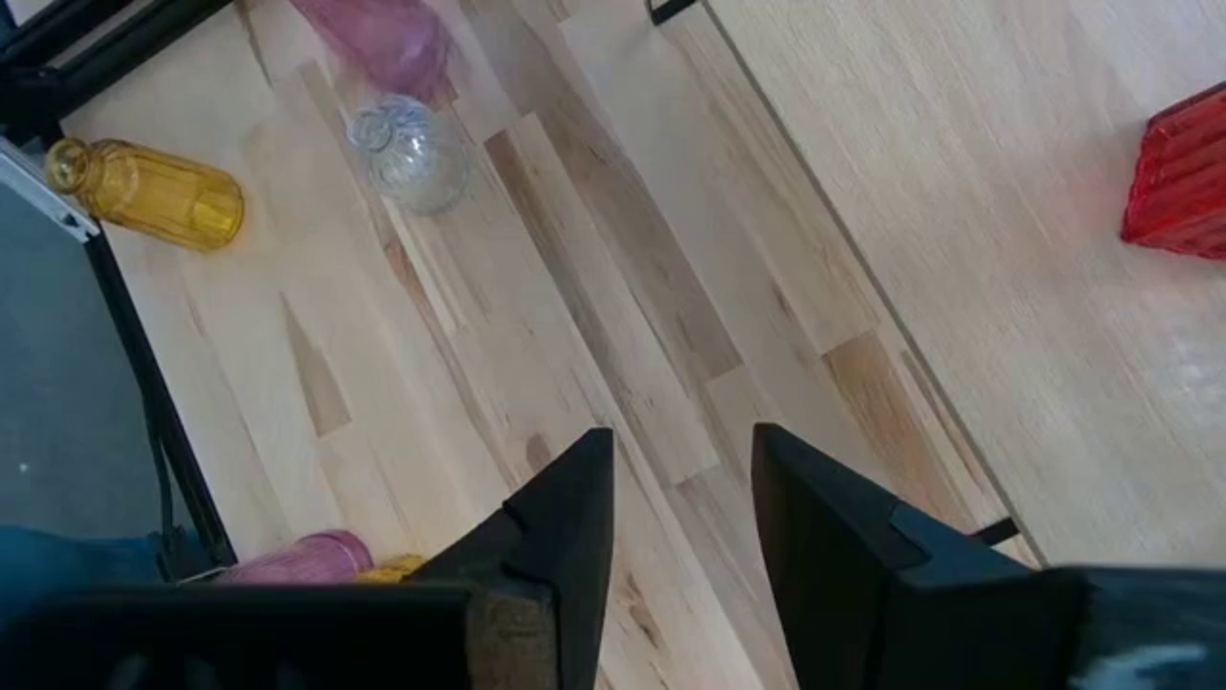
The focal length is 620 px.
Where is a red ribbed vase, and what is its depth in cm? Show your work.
Pixel: (1179, 173)
Edges: (1173, 106), (1173, 252)
Size in pixels = 252 - 106 = 146 px
True size ~ 5.5 cm
Depth = focal length * true size / size in pixels = 620 * 5.5 / 146 = 23.4 cm
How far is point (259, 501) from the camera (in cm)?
46.7
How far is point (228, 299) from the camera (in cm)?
48.3
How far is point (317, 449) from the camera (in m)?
0.461
